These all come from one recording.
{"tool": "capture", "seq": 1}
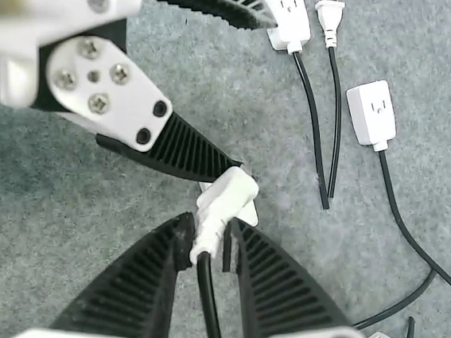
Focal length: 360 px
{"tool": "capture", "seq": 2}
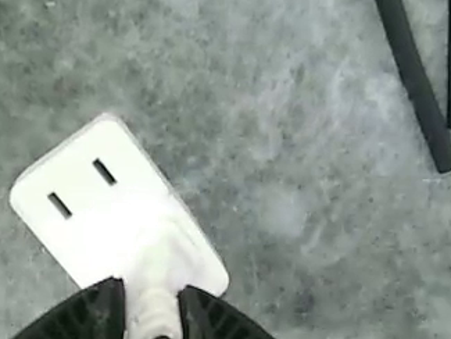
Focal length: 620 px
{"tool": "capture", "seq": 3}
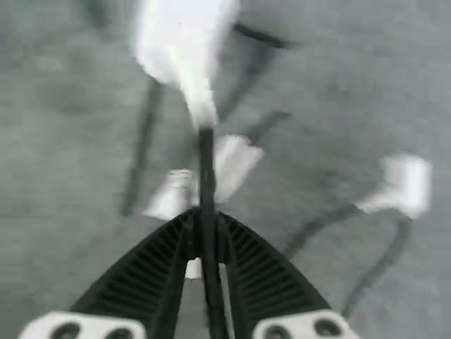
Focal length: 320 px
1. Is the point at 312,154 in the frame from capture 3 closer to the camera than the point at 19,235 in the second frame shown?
no
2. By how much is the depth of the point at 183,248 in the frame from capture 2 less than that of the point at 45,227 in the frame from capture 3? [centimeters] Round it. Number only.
8
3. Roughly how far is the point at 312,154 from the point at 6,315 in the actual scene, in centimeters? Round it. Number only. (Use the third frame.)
26
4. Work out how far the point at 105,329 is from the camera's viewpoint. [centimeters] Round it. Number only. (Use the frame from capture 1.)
8
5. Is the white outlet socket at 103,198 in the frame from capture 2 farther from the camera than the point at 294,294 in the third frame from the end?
yes
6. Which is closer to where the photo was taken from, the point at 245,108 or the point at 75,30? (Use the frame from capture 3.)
point at 75,30
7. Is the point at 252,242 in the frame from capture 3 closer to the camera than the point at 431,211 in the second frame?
yes
